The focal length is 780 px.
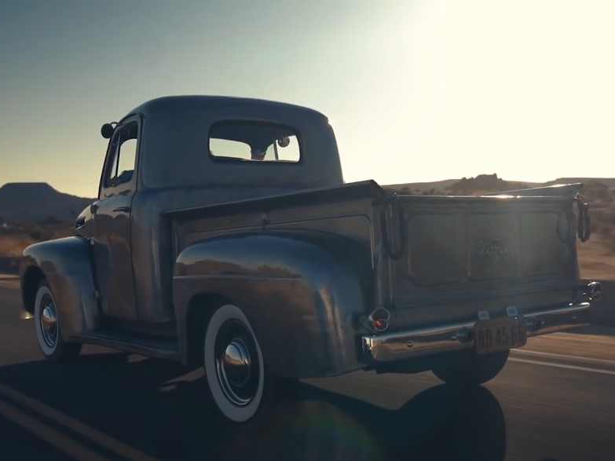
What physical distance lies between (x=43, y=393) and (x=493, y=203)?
393 centimetres

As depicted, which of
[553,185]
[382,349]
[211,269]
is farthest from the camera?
[553,185]

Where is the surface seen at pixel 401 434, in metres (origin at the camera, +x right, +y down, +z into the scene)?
(0.60, 1.31, 4.98)

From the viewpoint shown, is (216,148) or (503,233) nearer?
(503,233)

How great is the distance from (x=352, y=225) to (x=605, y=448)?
201cm

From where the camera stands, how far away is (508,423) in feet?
17.1

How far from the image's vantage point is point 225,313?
5150mm

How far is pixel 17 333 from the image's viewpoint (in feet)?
33.9

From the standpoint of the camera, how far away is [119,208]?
6.67 meters

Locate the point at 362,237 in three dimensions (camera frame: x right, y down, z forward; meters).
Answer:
(0.33, 0.04, 4.61)

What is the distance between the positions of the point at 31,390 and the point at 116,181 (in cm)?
197

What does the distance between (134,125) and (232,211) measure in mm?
2080

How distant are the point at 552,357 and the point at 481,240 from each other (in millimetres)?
3003

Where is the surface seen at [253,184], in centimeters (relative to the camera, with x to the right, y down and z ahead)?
(-48, -40, 685)

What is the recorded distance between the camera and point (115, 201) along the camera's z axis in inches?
268

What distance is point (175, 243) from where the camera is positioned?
5969mm

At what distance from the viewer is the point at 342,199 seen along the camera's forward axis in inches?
184

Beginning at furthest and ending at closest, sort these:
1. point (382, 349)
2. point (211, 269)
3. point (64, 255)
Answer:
point (64, 255) > point (211, 269) > point (382, 349)

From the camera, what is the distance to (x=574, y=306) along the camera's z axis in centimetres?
559

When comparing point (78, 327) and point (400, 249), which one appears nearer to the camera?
point (400, 249)

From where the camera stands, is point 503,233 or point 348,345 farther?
point 503,233

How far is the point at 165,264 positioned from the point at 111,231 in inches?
41.4

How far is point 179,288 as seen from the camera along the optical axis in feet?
18.0
